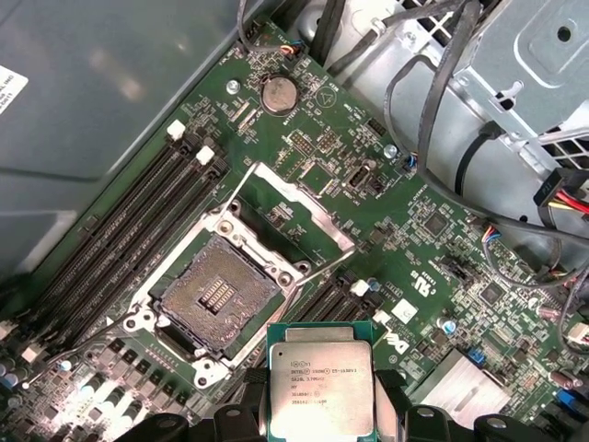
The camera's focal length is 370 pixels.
The 3D distance between the cpu cover at (x=316, y=214) and the spot at (x=389, y=175) comes to 2.0 in.
The distance separating the spot at (x=89, y=212) and the spot at (x=484, y=212) is roughly 9.2 in.
The distance from the camera to the cpu cover at (x=316, y=214) is 8.7 in.
Along the camera's viewing axis, the spot at (x=318, y=418) is 5.2 in out.
In this image, the depth of the spot at (x=467, y=198) is roughly 9.4 in.
The 3D distance between the spot at (x=467, y=198) and the spot at (x=318, y=418) comes to 6.8 in.
Measured in 3D, the distance from the spot at (x=509, y=183) to the spot at (x=433, y=270) is 3.2 in.
